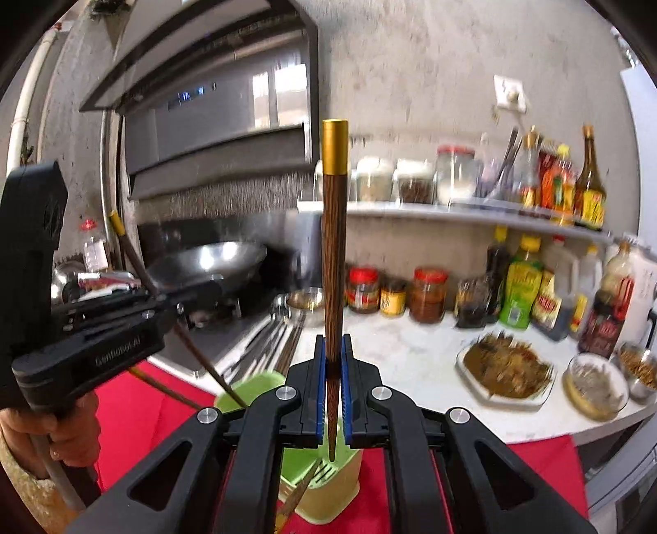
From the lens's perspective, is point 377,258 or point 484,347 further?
point 377,258

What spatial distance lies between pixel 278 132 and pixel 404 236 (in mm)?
439

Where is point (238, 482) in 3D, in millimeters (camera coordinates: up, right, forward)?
(-44, -20, 39)

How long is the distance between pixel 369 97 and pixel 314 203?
0.33 metres

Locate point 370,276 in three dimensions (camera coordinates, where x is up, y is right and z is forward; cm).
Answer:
(1.2, 9.8, 63.6)

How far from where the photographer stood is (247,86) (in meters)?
0.52

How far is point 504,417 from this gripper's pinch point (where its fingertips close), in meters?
0.38

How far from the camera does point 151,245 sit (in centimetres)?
94.0

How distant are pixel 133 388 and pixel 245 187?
628 mm

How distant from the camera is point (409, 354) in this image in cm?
50.1

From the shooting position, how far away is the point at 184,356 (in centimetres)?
47.0

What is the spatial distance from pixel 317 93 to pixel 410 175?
33.2 cm

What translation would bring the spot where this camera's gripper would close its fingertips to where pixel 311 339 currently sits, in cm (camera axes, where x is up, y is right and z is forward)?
(-9.8, -4.7, 43.6)

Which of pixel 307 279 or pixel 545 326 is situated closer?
pixel 545 326

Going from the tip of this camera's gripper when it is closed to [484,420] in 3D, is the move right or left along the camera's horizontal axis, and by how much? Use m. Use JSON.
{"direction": "right", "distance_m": 0.246}

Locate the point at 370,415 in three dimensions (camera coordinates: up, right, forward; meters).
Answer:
(-0.041, 0.012, 0.070)

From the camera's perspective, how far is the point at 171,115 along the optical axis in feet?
2.01

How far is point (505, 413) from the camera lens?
0.31 m

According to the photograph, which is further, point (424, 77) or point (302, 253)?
point (302, 253)

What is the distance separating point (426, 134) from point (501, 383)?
56.9 cm

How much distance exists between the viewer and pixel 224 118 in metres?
0.58

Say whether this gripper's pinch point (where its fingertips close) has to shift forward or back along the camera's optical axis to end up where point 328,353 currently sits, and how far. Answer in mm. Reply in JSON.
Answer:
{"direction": "back", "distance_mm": 28}

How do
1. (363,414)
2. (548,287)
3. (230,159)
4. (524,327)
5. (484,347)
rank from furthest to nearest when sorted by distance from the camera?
(230,159) → (524,327) → (548,287) → (484,347) → (363,414)

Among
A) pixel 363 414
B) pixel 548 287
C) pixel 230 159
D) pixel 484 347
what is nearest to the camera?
pixel 363 414

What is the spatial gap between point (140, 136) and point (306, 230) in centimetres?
83.6

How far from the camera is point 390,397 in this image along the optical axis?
0.242 feet

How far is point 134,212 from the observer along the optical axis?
915 mm
